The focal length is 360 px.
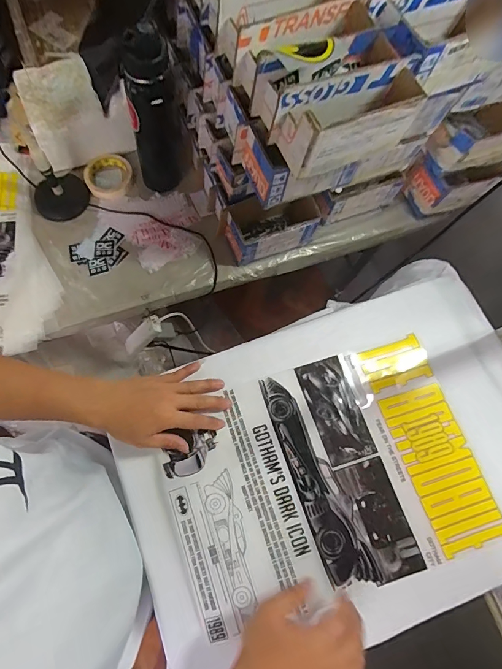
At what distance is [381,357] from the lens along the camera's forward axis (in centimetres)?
56.1

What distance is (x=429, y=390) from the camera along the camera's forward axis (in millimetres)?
550

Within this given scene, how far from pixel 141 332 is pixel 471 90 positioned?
70.5cm

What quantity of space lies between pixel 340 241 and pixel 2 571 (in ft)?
2.50

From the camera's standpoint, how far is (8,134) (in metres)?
0.77

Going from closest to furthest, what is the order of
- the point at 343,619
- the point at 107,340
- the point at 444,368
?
the point at 343,619 → the point at 444,368 → the point at 107,340

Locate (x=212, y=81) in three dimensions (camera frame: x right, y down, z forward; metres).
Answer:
(-0.071, -0.401, 0.617)

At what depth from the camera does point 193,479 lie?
456mm

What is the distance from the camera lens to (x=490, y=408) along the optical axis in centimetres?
57.0

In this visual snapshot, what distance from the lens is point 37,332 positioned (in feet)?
2.04

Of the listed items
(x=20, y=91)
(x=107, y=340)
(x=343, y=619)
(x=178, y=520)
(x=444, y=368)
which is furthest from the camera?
(x=107, y=340)

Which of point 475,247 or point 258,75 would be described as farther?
point 475,247

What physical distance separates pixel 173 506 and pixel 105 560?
136 millimetres

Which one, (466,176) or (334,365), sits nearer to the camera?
(334,365)

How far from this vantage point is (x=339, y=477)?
482 millimetres

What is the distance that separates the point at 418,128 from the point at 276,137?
0.29m

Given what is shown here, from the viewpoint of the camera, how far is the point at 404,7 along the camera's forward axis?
544mm

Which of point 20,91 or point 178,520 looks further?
point 20,91

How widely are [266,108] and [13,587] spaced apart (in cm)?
59.0

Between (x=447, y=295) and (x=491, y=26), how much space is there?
341mm

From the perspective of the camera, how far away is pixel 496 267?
2.901ft

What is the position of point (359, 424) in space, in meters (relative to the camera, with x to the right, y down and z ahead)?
(0.145, 0.130, 0.516)

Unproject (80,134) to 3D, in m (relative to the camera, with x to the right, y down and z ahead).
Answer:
(-0.344, -0.388, 0.711)
